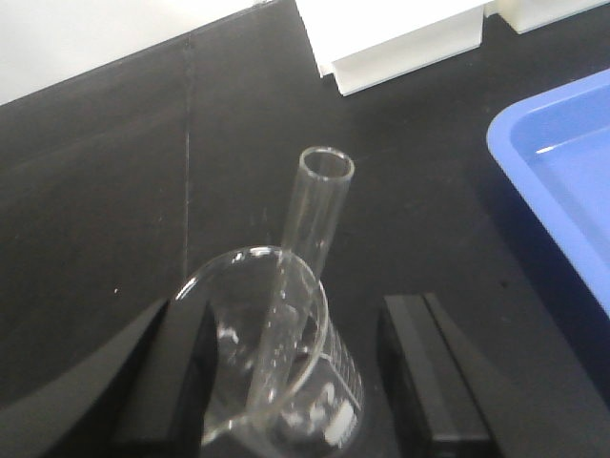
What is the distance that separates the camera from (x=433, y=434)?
7.2 centimetres

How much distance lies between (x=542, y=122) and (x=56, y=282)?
0.398 metres

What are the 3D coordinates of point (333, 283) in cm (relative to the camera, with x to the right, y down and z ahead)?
(2.6, 4.9, 31.2)

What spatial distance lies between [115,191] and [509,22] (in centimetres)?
39.4

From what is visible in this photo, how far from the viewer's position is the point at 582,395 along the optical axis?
22.6 cm

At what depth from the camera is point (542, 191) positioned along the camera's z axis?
0.869 ft

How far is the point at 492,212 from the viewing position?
1.011 ft

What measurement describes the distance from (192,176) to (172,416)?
1.247ft

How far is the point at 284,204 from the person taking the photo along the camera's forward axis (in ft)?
1.235

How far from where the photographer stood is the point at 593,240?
27.2 cm

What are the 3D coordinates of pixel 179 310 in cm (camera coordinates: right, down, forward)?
(-2.5, 2.2, 10.5)

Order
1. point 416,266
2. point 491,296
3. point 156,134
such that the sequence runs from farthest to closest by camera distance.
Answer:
point 156,134 > point 416,266 > point 491,296

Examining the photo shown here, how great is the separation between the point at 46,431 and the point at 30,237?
0.461m

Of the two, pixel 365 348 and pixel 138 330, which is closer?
pixel 138 330

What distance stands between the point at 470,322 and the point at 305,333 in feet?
0.362

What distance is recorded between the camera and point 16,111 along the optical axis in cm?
67.3

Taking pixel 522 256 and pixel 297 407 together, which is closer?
pixel 297 407

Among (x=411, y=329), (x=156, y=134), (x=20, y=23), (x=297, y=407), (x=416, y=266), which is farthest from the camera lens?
(x=20, y=23)

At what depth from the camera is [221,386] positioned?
235 millimetres

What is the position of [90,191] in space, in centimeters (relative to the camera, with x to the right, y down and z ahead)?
(-20.8, -1.9, 48.4)

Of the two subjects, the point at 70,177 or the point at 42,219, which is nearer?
the point at 42,219

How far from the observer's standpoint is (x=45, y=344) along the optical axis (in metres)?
0.366

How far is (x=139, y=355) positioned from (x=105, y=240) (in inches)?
14.11
